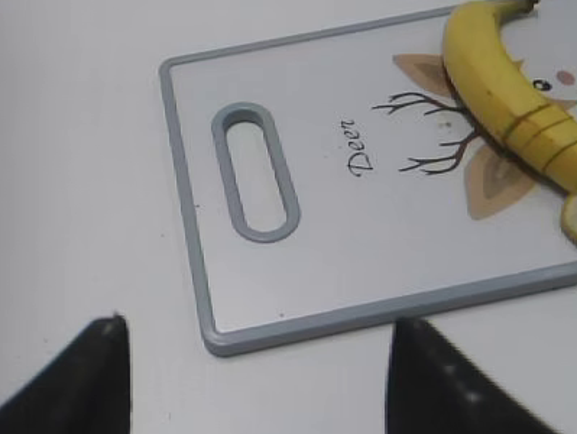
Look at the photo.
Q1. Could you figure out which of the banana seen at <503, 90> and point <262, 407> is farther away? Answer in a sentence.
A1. Between the banana seen at <503, 90> and point <262, 407>, the more distant from the lens is the banana seen at <503, 90>.

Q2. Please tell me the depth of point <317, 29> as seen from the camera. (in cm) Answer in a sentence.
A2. In this image, the depth of point <317, 29> is roughly 50 cm.

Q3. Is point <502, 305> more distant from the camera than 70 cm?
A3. nope

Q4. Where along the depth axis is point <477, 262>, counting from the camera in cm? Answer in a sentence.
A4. The range from the camera to point <477, 262> is 39 cm.

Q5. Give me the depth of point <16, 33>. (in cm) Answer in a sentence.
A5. From the lens, point <16, 33> is about 50 cm away.

